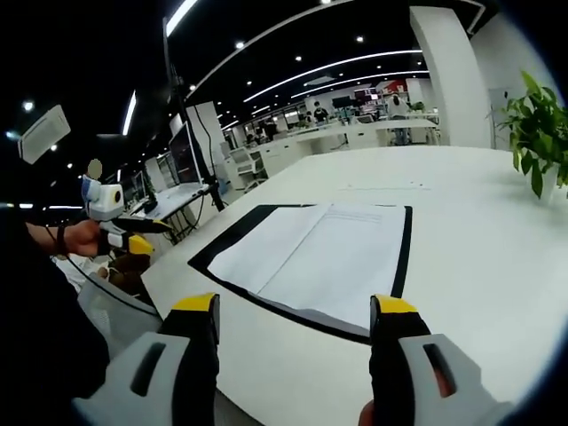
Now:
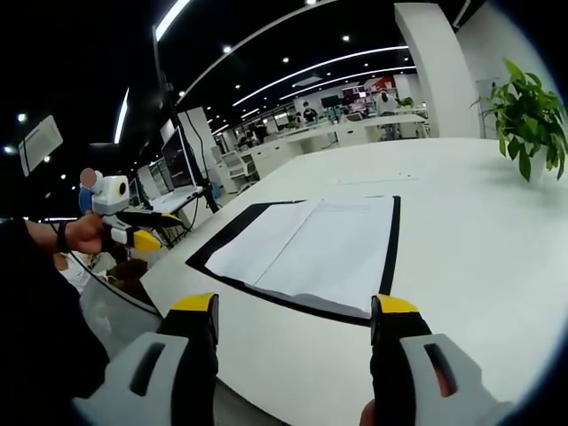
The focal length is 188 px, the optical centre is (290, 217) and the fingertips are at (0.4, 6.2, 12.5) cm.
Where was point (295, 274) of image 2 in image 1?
[300, 285]
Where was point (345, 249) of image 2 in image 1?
[354, 261]
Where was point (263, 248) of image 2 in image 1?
[268, 253]
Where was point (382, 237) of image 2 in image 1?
[392, 249]
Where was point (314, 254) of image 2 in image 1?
[322, 264]
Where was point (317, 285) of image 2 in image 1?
[323, 300]
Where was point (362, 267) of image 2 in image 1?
[370, 282]
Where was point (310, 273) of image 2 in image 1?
[316, 285]
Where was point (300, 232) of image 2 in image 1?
[308, 238]
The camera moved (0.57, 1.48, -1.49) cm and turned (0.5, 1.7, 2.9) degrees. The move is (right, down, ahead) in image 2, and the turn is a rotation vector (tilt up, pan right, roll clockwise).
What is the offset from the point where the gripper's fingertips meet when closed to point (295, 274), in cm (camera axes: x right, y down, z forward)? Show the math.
Match in image 1: (300, 285)
Lens distortion: too large to triangulate
Depth by eye ≈ 28.2 cm
Right of the camera ≈ 0.7 cm
Down from the camera ≈ 8.9 cm
Offset = (right, down, depth) - fingertips = (0.7, 8.9, 28.2) - (0.4, 6.2, 12.5) = (0.3, 2.7, 15.7) cm
Between the fingers? no
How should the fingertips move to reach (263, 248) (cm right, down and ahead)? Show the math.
Match in image 1: (268, 253)
Lens distortion: small
Corrected for the turn = (268, 253) rotated by (-0.5, -1.7, -2.9) degrees = (264, 256)
Parallax in y = 256 - 248 = 8 px, too small to triangulate
Depth by eye ≈ 38.6 cm
Right of the camera ≈ -5.8 cm
Down from the camera ≈ 6.4 cm
Offset = (right, down, depth) - fingertips = (-5.8, 6.4, 38.6) - (0.4, 6.2, 12.5) = (-6.2, 0.2, 26.1) cm
Between the fingers? no
